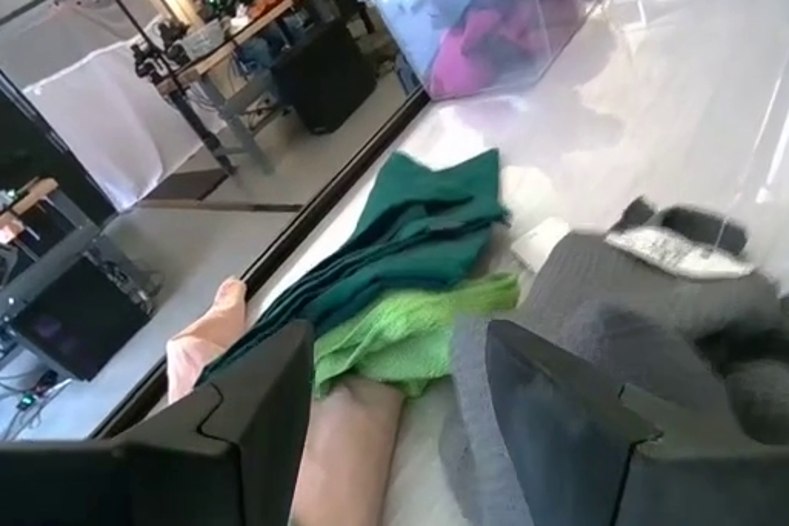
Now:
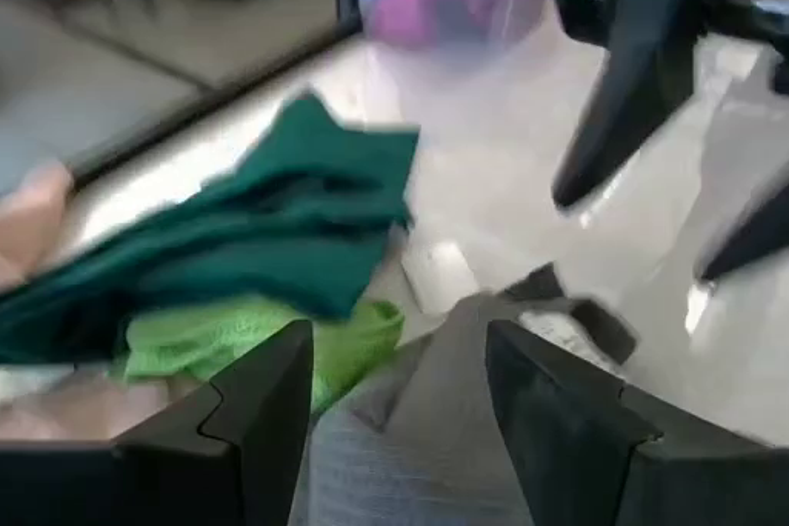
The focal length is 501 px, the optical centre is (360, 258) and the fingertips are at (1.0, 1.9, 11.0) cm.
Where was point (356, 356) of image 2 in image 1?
[476, 313]
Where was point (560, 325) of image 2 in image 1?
[648, 234]
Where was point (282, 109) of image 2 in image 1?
[379, 171]
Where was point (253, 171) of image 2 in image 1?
[367, 218]
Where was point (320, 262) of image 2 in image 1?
[433, 255]
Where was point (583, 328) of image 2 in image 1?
[675, 232]
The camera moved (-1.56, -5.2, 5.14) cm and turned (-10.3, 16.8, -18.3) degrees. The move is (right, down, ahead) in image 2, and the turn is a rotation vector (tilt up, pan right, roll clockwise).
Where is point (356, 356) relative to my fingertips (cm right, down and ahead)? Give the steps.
Match in image 1: (476, 313)
Lens distortion: small
Without the rotation = (476, 313) rotated by (10.3, -16.8, 18.3) degrees = (321, 233)
Parallax in y = 233 − 356 = -123 px
Pixels from centre = 233 − 258 = -25 px
Depth = (focal length × move down − pixels from centre × move ahead) / parallax = (501 × (-5.2) − (-25) × 5.14) / (-123) = (-2605.2 − (-128.5)) / (-123) = -2476.7 / (-123) = 20.1 cm
Right of the camera = (x − centre x) × depth / focal length = (356 − 360) × 20.1 / 501 = -0.2 cm
Down from the camera = (y − centre y) × depth / focal length = (356 − 258) × 20.1 / 501 = 3.9 cm
Offset = (right, down, depth) − fingertips = (-0.2, 3.9, 20.1) − (1.0, 1.9, 11.0) = (-1.2, 2.0, 9.1) cm
Would closing now pinch that exact spot? no
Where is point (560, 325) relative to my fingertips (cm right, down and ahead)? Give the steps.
Match in image 1: (648, 234)
Lens distortion: small
Without the rotation = (648, 234) rotated by (10.3, -16.8, 18.3) degrees = (487, 212)
Parallax in y = 212 − 325 = -113 px
Pixels from centre = 212 − 258 = -46 px
Depth = (focal length × move down − pixels from centre × move ahead) / parallax = (501 × (-5.2) − (-46) × 5.14) / (-113) = (-2605.2 − (-236.44)) / (-113) = -2368.76 / (-113) = 21.0 cm
Right of the camera = (x − centre x) × depth / focal length = (560 − 360) × 21.0 / 501 = 8.4 cm
Down from the camera = (y − centre y) × depth / focal length = (325 − 258) × 21.0 / 501 = 2.8 cm
Offset = (right, down, depth) − fingertips = (8.4, 2.8, 21.0) − (1.0, 1.9, 11.0) = (7.4, 0.9, 10.0) cm
Would closing now pinch that exact spot? no
